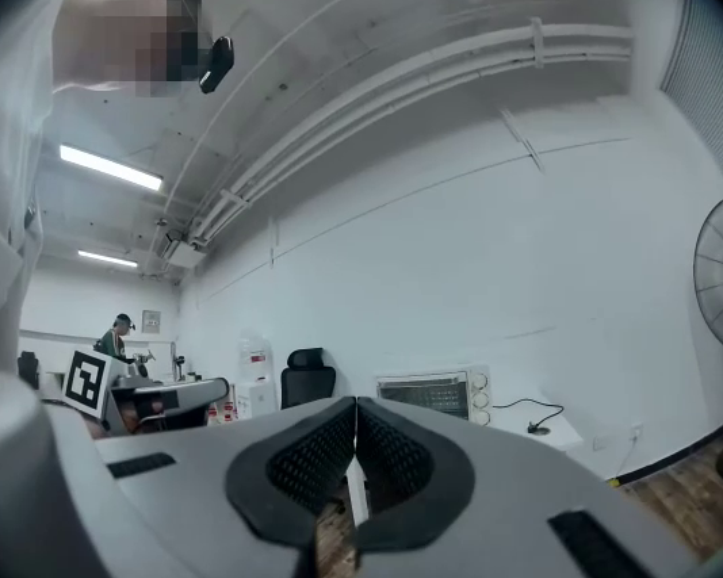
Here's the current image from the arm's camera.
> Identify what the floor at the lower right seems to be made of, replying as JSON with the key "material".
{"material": "wood or wood-look planks"}
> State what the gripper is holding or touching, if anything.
The gripper isn't holding anything; its two black fingertips are closed together at the tips.
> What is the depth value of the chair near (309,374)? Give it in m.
about 1.46 m
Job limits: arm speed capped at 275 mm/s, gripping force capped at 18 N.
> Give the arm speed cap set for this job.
275 mm/s
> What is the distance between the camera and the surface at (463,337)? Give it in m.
about 1.07 m
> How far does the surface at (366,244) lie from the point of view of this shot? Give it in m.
about 1.55 m
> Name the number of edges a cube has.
12 edges
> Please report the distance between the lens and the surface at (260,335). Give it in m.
about 2.04 m
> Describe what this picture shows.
A wide-angle view from a gripper shows a white-walled room with ceiling lights and pipes, furniture and appliances along the wall, and a person in the background.
